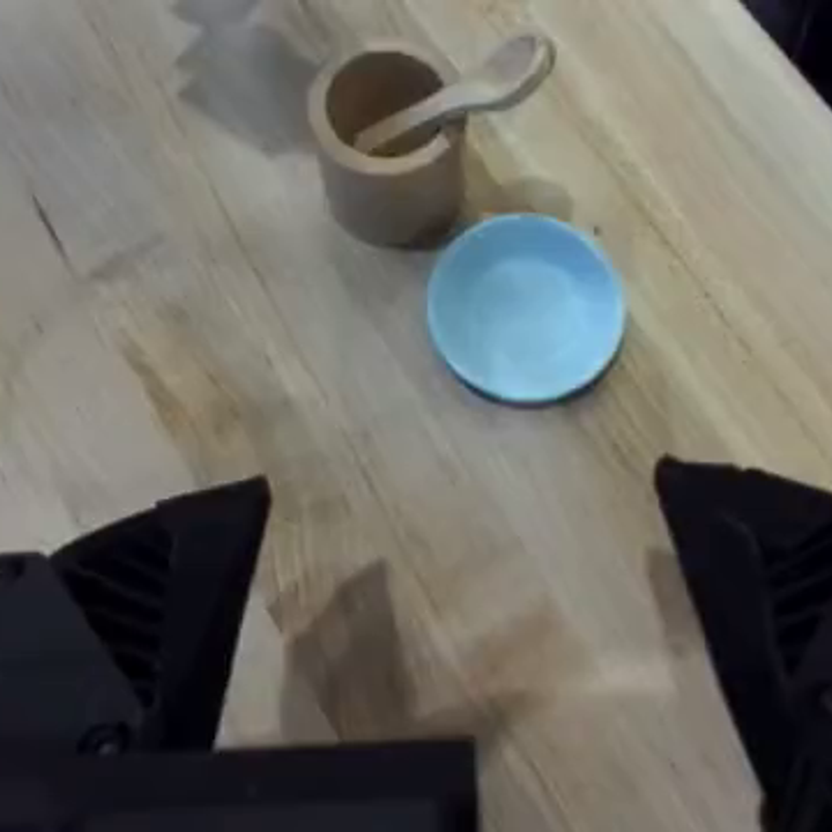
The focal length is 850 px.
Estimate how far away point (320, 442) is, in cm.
33.0
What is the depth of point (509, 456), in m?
0.331
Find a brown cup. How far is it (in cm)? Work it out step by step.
Location: (396, 192)
Edges: (369, 46), (414, 246)
Span in pixels = √((414 − 369)² + (246 − 46)²) = 205 px
Physical span ≈ 7.7 cm
Depth = focal length × physical span ÷ span in pixels = 850 × 7.7 ÷ 205 = 31.9 cm
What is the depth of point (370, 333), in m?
0.342
